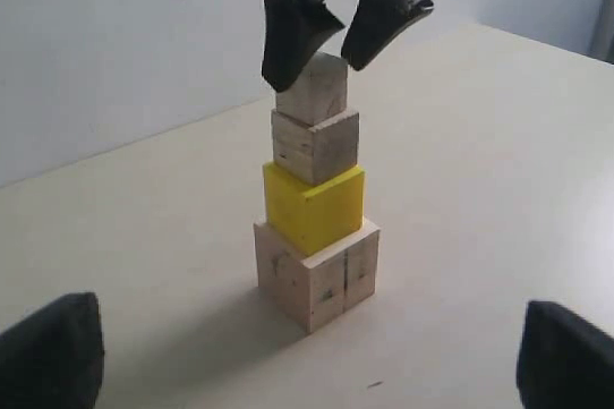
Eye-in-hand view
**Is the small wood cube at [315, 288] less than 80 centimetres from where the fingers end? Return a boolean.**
true

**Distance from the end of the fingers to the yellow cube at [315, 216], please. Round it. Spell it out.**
thirty-one centimetres

